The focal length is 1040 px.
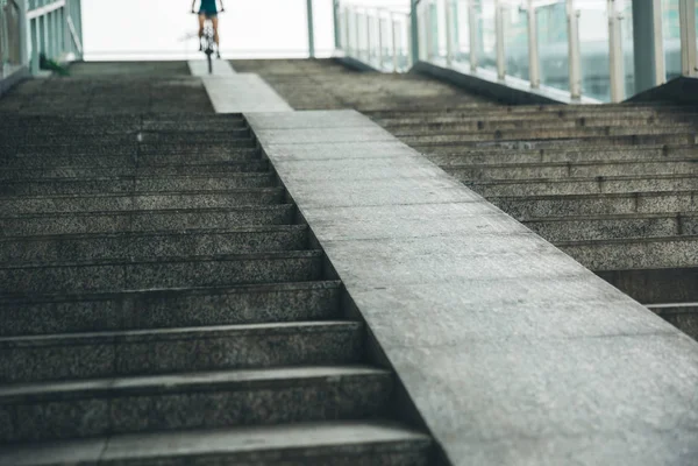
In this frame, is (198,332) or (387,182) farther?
(387,182)

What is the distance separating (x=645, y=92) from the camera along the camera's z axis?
413 inches

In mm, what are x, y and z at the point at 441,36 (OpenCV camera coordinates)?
(1467, -3110, 16562)

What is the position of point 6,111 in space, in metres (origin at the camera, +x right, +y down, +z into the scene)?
(-3.67, -1.30, 11.17)

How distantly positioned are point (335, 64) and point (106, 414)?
60.1ft

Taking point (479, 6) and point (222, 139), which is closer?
point (222, 139)

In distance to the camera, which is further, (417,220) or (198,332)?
(417,220)

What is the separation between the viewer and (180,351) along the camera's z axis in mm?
3941

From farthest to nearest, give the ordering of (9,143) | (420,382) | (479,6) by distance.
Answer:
(479,6), (9,143), (420,382)

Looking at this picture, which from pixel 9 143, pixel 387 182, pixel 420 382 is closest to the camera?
pixel 420 382

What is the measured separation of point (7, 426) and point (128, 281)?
129 cm

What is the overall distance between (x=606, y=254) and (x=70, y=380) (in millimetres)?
2641

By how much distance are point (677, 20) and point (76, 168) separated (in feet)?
20.0

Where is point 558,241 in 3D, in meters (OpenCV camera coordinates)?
(1.04, 0.04, 5.17)

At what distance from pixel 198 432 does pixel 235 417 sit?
15 cm

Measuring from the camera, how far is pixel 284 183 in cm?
632

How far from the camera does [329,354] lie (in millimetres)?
4035

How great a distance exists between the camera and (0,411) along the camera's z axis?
11.6 ft

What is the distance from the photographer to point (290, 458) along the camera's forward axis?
324 centimetres

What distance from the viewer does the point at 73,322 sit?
4.24m

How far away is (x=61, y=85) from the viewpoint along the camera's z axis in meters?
14.4

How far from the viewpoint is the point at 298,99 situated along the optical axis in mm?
13008

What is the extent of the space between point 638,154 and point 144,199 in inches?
143
